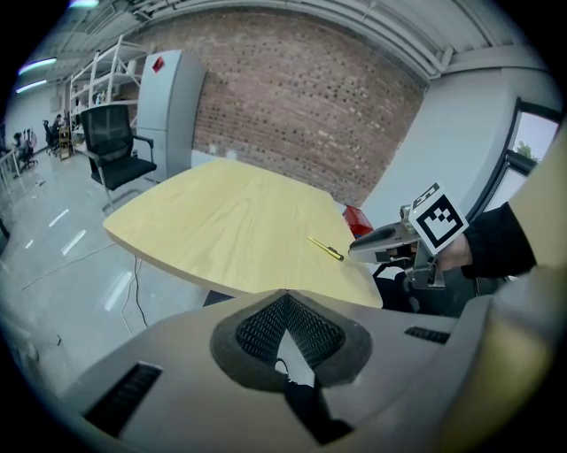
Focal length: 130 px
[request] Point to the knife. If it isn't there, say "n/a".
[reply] (325,249)
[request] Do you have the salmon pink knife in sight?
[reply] No
